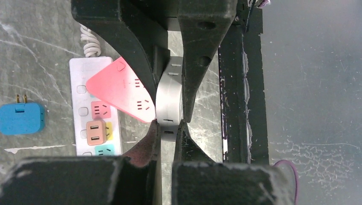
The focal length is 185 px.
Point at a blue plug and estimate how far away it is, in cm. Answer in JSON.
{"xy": [21, 118], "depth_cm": 33.2}
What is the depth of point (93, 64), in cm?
35.2
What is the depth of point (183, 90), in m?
0.133
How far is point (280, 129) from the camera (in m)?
0.461
